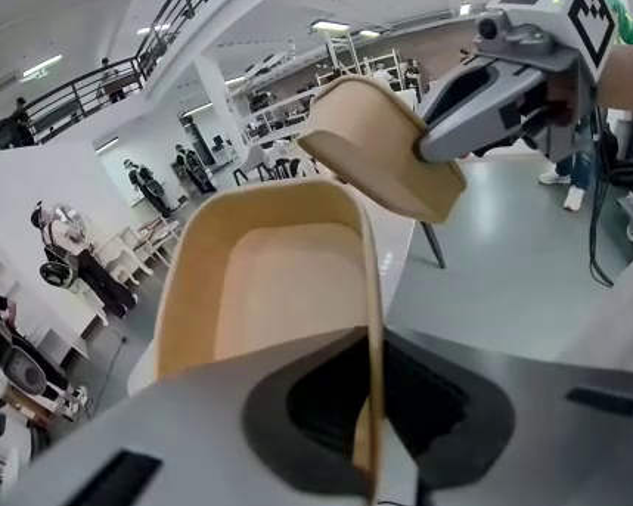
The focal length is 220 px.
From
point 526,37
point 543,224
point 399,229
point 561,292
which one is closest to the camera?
point 526,37

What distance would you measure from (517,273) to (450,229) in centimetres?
57.6

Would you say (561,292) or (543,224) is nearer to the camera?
(561,292)

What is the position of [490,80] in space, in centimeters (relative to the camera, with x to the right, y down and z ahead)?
(12.0, -12.3, 9.9)

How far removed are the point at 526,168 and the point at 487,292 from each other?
63.91 inches

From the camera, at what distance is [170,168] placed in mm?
4865

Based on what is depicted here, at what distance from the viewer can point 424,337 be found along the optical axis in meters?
0.087

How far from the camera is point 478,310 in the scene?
95.1cm

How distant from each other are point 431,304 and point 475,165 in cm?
183.0

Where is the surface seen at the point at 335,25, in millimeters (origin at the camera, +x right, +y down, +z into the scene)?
(113, -4013, 2793)

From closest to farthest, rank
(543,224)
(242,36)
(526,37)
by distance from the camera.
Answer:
(526,37)
(543,224)
(242,36)

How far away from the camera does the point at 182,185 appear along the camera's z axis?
204.14 inches

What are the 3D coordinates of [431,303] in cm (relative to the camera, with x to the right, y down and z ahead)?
(61.5, 29.3, 111.3)

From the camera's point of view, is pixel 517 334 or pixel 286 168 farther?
pixel 286 168

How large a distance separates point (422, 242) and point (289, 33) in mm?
4783

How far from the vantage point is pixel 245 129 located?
3348 mm

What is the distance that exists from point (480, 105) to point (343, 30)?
502.2 centimetres

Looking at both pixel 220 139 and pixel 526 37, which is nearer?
pixel 526 37

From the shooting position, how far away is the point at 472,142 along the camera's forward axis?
0.392 feet

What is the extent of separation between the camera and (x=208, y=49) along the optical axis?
8.124ft

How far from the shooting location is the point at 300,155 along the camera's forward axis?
2.908 m

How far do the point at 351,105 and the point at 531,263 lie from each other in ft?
4.815

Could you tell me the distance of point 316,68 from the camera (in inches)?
214.74
